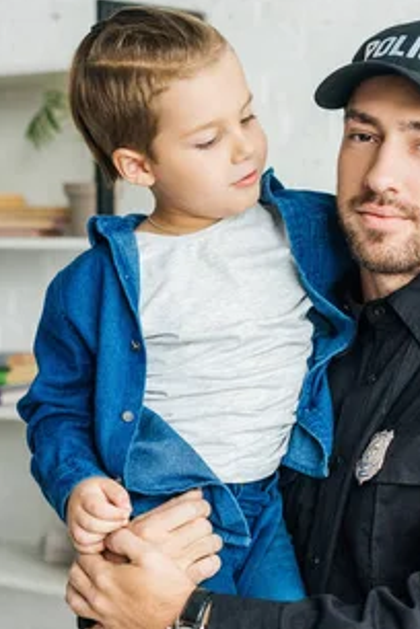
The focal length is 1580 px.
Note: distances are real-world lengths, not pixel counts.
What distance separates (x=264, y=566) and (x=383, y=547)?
145 millimetres

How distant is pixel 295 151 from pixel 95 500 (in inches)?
88.6

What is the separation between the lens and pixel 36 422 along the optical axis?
6.49 feet

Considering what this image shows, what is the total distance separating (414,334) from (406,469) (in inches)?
7.1

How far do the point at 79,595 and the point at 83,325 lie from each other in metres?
0.34

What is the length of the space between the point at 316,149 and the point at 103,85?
77.6 inches

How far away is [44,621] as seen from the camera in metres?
4.57

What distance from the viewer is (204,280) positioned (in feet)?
6.39

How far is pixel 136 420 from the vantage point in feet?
6.14

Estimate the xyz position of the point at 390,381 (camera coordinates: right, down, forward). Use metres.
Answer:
(0.21, 0.08, 1.87)

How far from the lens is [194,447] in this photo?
6.19ft

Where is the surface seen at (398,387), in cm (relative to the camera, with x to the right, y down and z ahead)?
(22, 9, 186)

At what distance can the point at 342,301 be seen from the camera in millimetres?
2002

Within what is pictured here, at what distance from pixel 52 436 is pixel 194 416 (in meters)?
0.18

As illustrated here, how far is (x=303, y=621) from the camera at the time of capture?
1.67m

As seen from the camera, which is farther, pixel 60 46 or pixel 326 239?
pixel 60 46

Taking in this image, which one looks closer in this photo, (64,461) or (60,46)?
(64,461)

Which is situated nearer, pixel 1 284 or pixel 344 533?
pixel 344 533

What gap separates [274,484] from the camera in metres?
1.91

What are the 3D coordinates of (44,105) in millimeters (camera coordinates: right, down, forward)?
(-456, -575, 4411)

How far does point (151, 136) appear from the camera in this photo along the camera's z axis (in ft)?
6.40
